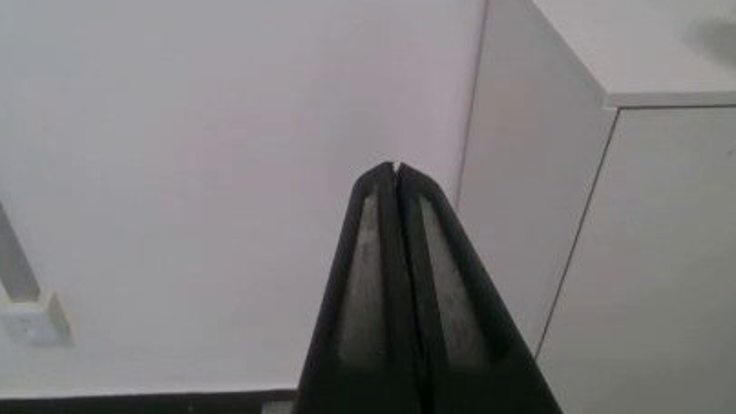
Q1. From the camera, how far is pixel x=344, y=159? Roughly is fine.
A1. about 0.61 m

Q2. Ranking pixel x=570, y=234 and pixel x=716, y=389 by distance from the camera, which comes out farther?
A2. pixel x=716, y=389

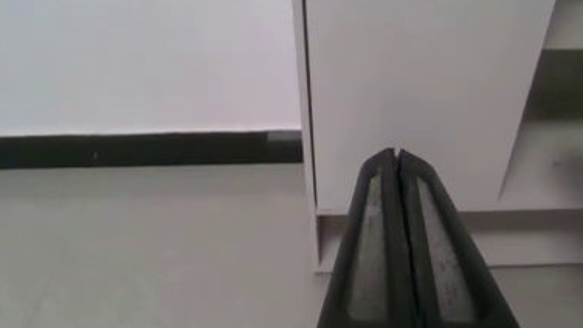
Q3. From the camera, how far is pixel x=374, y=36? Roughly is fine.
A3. about 0.44 m

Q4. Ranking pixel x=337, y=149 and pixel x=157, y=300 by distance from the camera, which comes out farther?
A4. pixel x=157, y=300

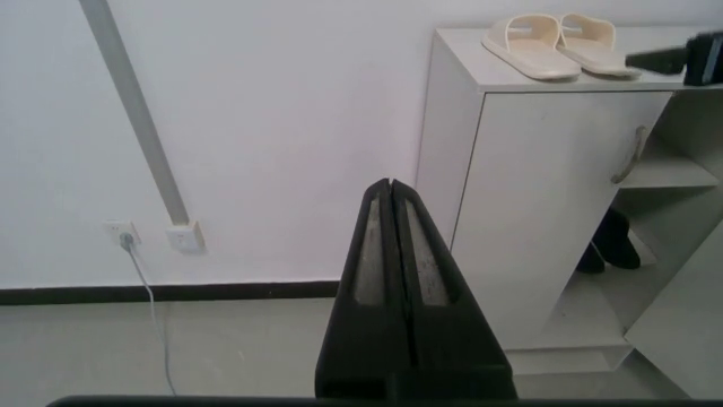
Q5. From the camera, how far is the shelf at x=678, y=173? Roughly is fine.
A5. about 0.60 m

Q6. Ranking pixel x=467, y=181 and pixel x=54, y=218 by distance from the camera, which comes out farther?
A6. pixel x=54, y=218

